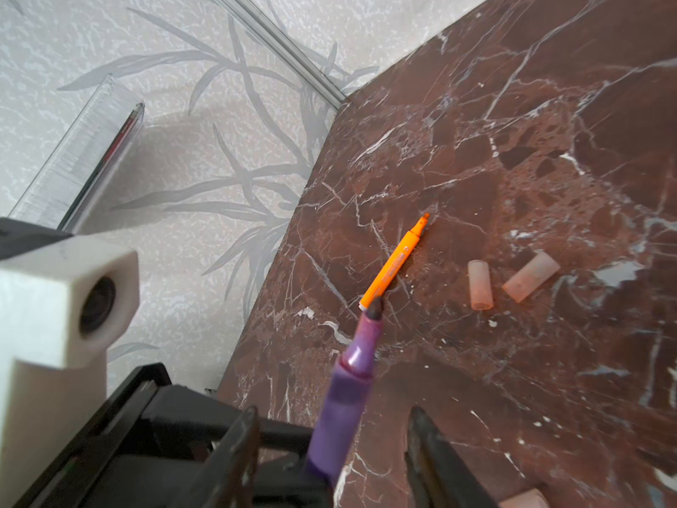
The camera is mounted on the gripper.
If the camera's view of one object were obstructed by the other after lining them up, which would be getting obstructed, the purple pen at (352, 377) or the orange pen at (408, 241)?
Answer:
The orange pen
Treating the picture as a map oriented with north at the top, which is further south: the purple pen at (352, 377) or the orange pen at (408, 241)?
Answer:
The purple pen
